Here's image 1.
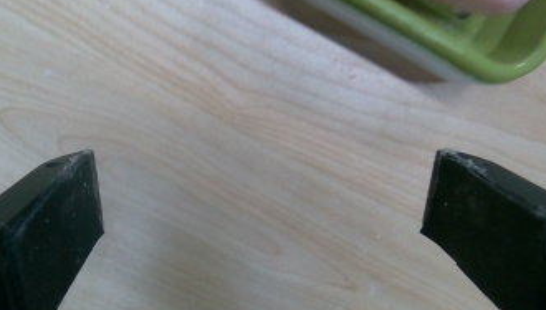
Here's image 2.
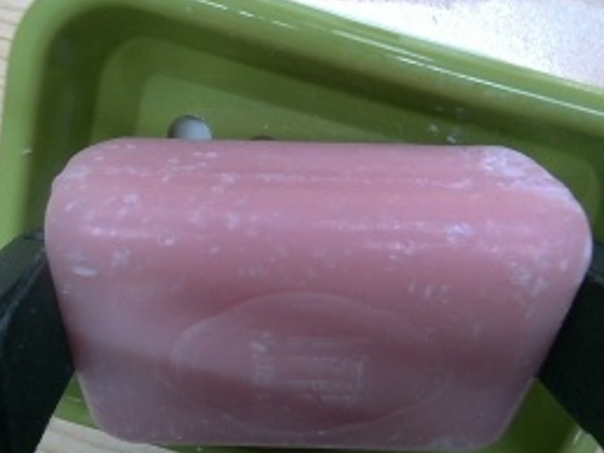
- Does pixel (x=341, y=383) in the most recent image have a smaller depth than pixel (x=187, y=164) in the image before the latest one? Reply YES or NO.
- YES
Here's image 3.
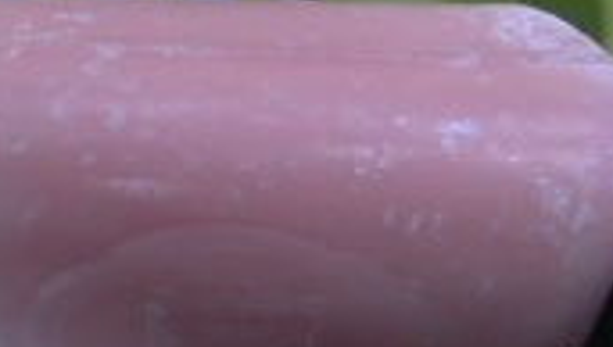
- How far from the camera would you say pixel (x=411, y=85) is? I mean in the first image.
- 18.6 cm
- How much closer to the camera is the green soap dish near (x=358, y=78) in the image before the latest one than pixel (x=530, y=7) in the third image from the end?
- 7.5 cm
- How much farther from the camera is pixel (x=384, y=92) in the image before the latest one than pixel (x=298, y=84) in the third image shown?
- 3.1 cm
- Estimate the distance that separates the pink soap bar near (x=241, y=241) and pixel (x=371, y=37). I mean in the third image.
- 2.2 cm
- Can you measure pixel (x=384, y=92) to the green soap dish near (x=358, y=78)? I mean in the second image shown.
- 0.9 cm
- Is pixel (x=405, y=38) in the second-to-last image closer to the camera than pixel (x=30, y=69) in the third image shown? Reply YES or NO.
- NO
